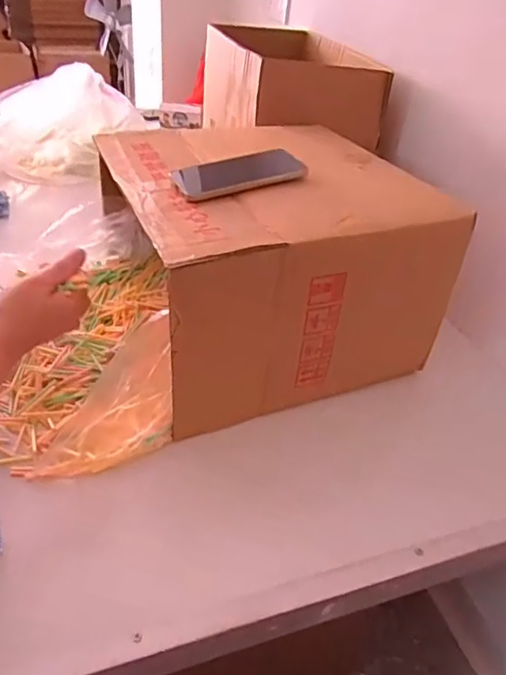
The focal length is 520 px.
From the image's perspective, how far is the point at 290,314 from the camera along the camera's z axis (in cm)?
59.7

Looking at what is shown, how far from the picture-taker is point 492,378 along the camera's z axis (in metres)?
0.856

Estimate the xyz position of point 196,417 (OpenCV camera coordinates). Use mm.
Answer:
(-69, 98, 639)

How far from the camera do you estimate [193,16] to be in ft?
5.591

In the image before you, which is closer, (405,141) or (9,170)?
(405,141)

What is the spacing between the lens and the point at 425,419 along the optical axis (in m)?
0.838

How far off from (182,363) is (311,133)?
463 mm

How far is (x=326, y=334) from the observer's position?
25.08 inches

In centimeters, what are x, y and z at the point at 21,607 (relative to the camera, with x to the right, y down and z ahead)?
(-23.1, 27.0, 52.1)

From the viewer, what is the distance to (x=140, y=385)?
576mm

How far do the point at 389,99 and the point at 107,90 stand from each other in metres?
0.861

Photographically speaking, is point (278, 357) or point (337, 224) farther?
point (278, 357)

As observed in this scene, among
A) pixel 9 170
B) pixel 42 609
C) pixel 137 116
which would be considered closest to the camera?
pixel 42 609

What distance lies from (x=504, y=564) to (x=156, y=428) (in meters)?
0.683

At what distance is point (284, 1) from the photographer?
1.342 meters

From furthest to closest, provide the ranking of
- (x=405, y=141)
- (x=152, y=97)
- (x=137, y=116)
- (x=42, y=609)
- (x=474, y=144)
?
(x=152, y=97) → (x=137, y=116) → (x=405, y=141) → (x=474, y=144) → (x=42, y=609)

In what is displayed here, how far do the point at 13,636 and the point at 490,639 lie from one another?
84.4 centimetres

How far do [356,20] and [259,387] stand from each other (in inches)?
41.43

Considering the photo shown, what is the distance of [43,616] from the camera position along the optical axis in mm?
527

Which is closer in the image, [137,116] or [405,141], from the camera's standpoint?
[405,141]

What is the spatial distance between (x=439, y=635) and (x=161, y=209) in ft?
3.482

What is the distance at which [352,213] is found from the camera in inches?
22.92

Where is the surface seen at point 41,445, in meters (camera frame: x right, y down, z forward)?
(-0.245, 0.125, 0.605)
